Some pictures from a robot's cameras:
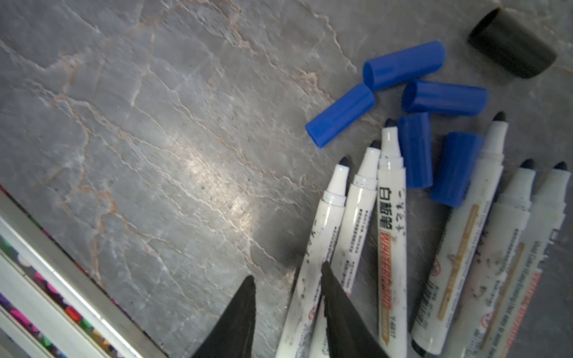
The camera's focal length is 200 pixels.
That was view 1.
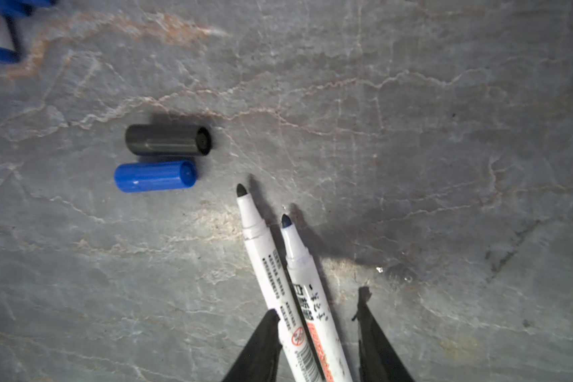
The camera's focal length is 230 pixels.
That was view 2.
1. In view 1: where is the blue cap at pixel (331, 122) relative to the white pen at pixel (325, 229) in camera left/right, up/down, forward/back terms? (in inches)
Right: 0.1 inches, up: 2.0 inches, back: 0.3 inches
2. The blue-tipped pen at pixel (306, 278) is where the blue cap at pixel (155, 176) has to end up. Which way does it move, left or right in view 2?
Right
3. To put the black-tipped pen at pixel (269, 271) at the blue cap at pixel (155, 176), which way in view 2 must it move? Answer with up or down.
Up
